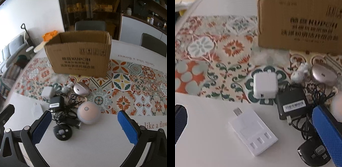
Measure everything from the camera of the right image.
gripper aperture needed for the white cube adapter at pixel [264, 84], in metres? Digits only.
0.044
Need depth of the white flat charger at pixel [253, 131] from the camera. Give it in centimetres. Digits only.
23.1
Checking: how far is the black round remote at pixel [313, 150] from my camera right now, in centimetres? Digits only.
19.1
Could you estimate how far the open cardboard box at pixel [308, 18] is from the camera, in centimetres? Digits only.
27.9
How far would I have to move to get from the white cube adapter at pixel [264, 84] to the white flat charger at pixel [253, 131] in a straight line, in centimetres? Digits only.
8.5
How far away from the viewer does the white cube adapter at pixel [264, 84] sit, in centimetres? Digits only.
27.0
